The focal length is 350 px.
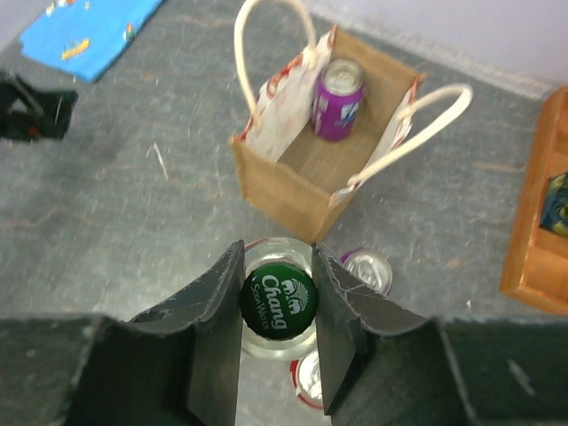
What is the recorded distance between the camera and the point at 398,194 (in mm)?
521

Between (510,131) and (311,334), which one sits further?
(510,131)

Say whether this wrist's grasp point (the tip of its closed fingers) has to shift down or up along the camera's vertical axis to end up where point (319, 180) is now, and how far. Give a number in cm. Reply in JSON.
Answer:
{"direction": "up", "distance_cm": 6.7}

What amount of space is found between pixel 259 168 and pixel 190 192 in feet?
0.577

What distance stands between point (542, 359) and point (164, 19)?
0.752m

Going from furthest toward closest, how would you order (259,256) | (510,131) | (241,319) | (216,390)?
(510,131)
(259,256)
(241,319)
(216,390)

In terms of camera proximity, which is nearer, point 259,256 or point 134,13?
point 259,256

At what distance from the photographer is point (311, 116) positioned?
533mm

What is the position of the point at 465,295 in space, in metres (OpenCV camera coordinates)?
(0.249, 0.112, 0.472)

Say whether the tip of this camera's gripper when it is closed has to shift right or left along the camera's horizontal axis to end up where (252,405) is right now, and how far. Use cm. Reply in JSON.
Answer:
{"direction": "left", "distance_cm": 3.7}

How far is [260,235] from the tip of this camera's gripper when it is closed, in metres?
0.352

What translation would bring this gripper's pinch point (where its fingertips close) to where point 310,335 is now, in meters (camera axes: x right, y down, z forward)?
(0.012, 0.029, -0.019)

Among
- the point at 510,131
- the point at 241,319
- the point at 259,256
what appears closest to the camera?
the point at 241,319

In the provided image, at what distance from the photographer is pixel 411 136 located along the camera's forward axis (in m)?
0.553

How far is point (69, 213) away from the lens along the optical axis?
20.06 inches

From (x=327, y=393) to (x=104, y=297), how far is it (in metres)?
0.459

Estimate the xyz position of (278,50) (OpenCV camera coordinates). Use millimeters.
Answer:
(-10, -291, 612)

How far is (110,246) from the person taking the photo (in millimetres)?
493

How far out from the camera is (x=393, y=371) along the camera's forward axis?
0.161 feet

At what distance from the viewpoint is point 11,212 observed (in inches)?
20.08

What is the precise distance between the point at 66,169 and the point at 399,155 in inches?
19.44

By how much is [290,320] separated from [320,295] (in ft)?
0.044

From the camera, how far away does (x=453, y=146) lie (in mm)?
549

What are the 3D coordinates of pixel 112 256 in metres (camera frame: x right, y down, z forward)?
(-0.243, 0.059, 0.488)

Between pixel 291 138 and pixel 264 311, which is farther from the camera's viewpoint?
pixel 291 138

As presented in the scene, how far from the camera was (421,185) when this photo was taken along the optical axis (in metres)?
0.526

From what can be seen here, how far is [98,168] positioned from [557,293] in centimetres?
69.1
